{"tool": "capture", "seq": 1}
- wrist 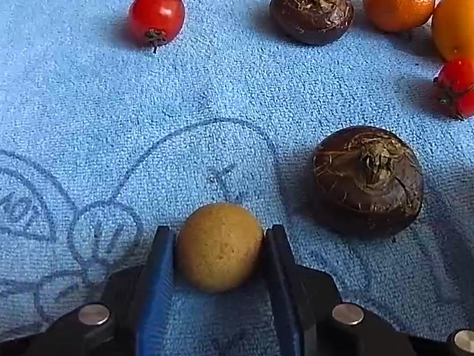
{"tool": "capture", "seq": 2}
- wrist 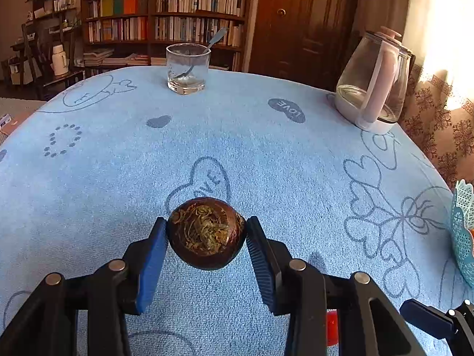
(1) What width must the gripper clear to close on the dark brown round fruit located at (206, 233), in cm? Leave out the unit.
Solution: 4.1
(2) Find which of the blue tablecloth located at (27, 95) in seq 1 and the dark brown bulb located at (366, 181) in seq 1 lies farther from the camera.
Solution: blue tablecloth
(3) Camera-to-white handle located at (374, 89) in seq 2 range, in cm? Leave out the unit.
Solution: 26.4
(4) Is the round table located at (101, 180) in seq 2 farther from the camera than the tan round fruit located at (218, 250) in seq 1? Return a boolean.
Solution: true
